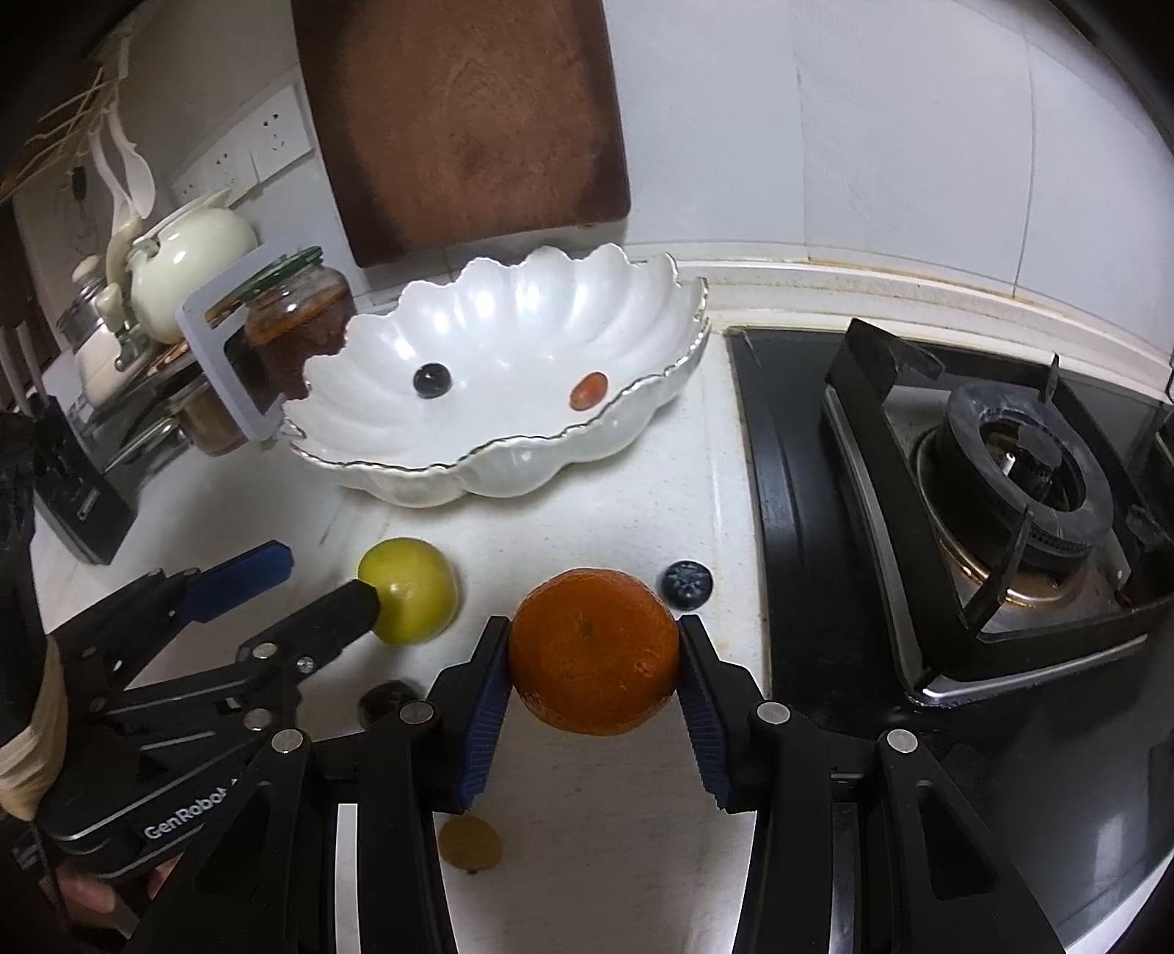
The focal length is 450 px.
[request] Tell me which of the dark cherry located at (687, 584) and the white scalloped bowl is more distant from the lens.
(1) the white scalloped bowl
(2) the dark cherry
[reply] (1)
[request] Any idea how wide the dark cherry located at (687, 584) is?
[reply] 0.9 inches.
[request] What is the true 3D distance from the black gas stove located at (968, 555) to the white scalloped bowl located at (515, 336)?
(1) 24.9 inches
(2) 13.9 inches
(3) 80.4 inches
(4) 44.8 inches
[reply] (2)
